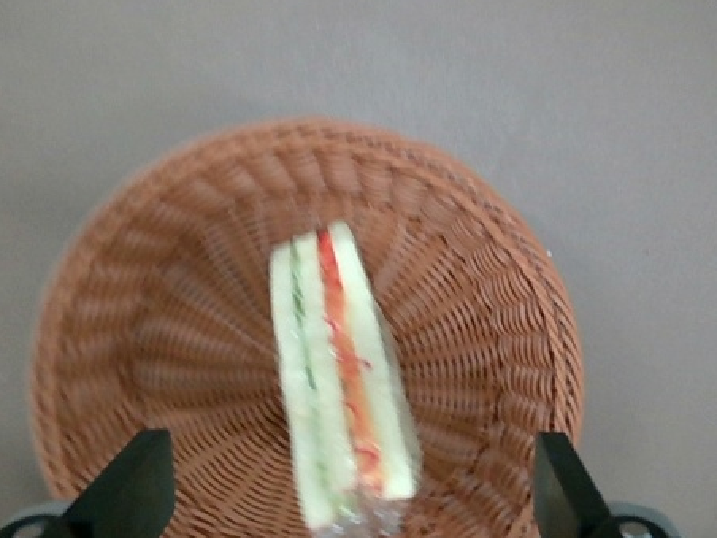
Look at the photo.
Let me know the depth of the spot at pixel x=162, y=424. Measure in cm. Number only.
37.7
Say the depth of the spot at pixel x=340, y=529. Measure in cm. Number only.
26.1
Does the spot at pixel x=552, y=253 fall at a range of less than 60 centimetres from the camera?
yes
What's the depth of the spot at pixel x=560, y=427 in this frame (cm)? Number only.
32.4
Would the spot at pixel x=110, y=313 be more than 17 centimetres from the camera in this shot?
yes
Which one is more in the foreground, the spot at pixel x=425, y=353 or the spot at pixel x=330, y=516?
spot at pixel x=330, y=516
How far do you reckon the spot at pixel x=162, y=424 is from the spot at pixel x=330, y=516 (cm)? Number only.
16.0
